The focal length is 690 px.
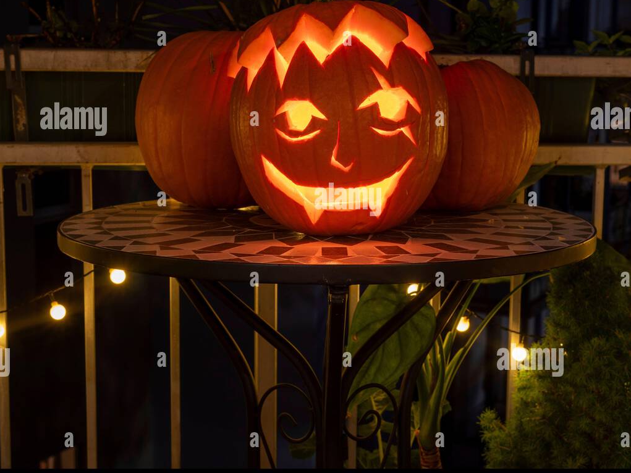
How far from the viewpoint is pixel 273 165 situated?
3.23 feet

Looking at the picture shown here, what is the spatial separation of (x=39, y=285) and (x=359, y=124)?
345 cm

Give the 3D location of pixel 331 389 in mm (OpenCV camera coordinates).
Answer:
(24, 225, 1015)

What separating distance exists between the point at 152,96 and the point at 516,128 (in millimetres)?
621

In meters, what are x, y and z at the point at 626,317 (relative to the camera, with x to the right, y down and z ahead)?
(0.60, 0.16, 1.31)

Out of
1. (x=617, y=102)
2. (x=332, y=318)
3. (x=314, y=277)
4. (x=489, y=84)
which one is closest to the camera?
(x=314, y=277)

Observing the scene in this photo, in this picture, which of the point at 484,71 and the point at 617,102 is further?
the point at 617,102

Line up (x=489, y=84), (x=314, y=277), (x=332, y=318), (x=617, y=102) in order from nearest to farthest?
1. (x=314, y=277)
2. (x=332, y=318)
3. (x=489, y=84)
4. (x=617, y=102)

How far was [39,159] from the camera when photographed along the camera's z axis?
148 centimetres

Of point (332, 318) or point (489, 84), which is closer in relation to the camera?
point (332, 318)

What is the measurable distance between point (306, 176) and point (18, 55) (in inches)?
31.1

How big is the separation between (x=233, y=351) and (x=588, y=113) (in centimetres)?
95

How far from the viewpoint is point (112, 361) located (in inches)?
181

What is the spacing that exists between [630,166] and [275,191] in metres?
1.03

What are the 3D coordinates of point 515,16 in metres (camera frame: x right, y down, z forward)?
(0.45, -0.50, 1.54)

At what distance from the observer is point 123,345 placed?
465cm

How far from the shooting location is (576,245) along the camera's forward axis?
2.96 feet

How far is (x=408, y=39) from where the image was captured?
3.42 feet

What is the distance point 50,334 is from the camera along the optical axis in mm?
4063

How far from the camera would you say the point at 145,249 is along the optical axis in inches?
34.6

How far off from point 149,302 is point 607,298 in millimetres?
3860

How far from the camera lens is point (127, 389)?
15.1 feet

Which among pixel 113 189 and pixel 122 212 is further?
pixel 113 189
